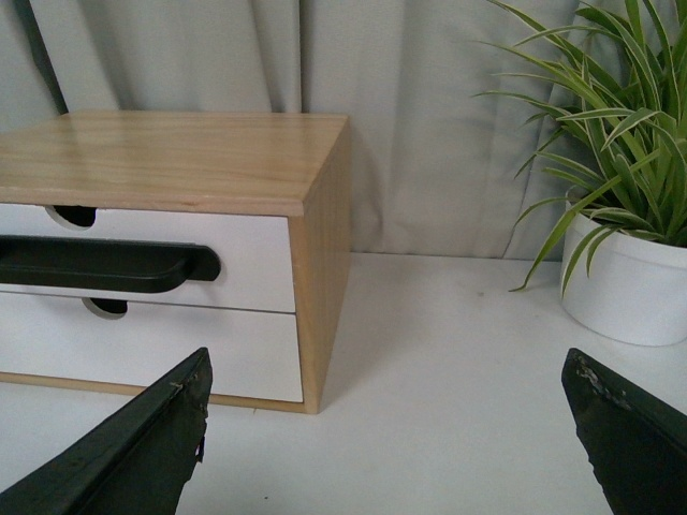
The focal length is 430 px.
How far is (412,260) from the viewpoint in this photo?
2.022 feet

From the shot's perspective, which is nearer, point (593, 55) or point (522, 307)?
point (593, 55)

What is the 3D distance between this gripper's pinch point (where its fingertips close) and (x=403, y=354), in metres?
0.366

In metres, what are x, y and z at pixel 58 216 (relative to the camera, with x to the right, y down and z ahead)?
(-0.210, -0.034, 0.312)

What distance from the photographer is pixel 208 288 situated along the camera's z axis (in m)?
0.319

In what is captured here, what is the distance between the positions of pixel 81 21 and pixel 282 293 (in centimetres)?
41.9

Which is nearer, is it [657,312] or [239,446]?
[239,446]

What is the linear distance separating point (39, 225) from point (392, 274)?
40.3cm

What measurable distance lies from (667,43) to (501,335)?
321 millimetres

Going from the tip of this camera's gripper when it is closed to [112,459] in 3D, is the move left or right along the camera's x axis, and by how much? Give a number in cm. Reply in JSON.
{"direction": "left", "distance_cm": 4.5}

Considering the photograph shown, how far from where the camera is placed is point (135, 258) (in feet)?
0.981

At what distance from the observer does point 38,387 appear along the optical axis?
0.415 meters

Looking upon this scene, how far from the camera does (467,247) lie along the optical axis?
23.97 inches

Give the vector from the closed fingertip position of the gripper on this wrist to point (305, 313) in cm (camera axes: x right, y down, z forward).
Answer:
(-3.7, 1.6, 22.2)

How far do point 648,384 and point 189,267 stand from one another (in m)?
0.443

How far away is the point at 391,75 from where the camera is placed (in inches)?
18.96

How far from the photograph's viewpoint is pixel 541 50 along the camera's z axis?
448 mm

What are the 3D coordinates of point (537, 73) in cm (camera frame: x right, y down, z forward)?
(21.2, -20.7, 46.4)

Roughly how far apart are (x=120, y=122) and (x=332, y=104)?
241mm

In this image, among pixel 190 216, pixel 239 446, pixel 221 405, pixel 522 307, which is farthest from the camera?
pixel 522 307

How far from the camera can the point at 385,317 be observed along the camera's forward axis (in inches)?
20.11

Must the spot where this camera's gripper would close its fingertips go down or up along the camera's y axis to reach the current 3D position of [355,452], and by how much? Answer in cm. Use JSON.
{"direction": "down", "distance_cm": 13.6}

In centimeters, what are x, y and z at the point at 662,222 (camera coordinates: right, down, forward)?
(32.3, -4.1, 42.9)

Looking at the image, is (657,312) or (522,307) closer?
(657,312)

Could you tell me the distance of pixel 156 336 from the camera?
1.167ft

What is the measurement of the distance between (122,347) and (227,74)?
32.5 centimetres

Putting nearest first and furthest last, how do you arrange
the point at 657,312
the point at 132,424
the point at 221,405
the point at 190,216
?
1. the point at 132,424
2. the point at 190,216
3. the point at 221,405
4. the point at 657,312
